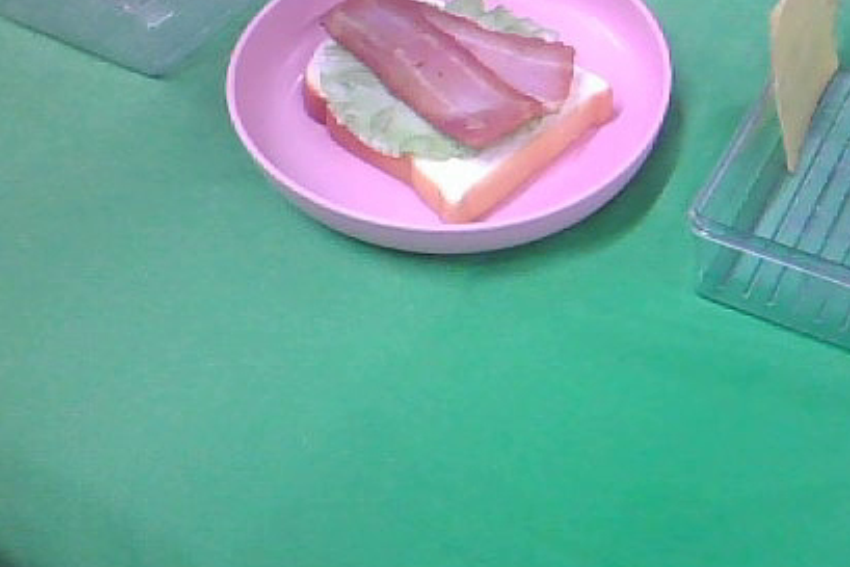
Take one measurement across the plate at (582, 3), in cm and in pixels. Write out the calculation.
Actual span ≈ 19.8 cm
Edges: (229, 110), (666, 110)
Span in the image = 666 − 229 = 437 px
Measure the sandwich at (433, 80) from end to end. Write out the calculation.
Actual span ≈ 13.4 cm
Edges: (333, 6), (549, 165)
Span in the image = √((549 − 333)² + (165 − 6)²) = 268 px
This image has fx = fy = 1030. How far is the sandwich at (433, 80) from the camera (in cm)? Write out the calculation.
Distance = focal length × actual span ÷ span in the image = 1030 × 13.4 ÷ 268 = 51.5 cm
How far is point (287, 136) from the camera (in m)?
0.491
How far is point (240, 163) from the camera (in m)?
0.494
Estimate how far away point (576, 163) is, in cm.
49.1
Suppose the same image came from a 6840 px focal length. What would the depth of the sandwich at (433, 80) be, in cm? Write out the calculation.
Distance = focal length × actual span ÷ span in the image = 6840 × 13.4 ÷ 268 = 342.0 cm
